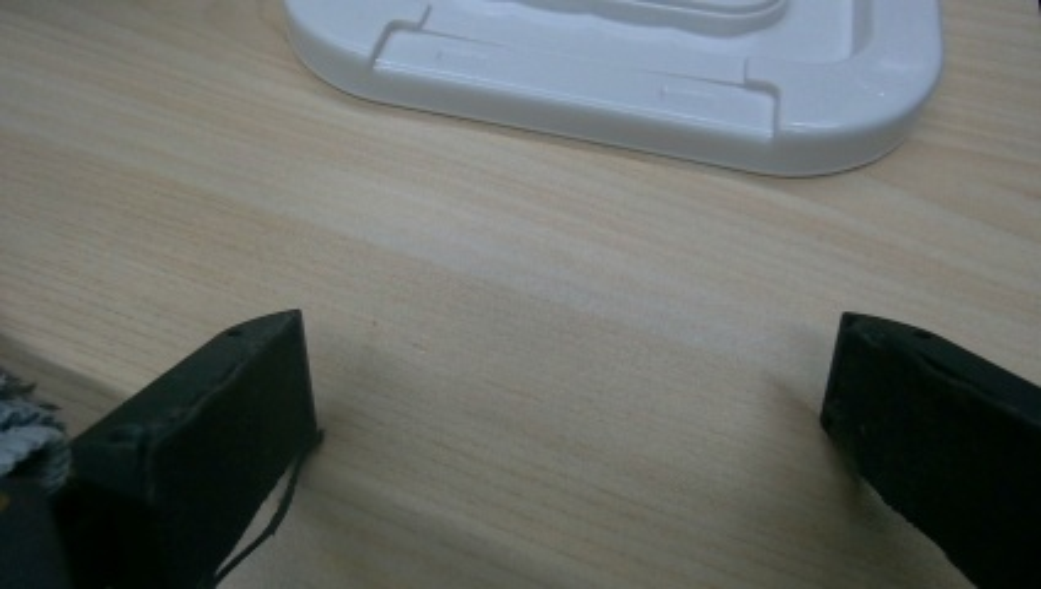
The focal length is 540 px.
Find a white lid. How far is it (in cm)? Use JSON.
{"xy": [772, 87], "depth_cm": 12.1}
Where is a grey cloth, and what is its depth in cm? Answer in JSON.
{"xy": [33, 442], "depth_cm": 6.5}
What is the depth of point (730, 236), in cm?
11.6
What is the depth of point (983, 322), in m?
0.107
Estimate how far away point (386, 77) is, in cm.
12.7
